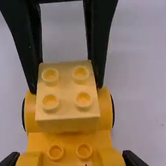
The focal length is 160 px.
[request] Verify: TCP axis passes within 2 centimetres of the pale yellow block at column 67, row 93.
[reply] No
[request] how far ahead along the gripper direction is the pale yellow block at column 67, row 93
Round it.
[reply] 1 centimetre
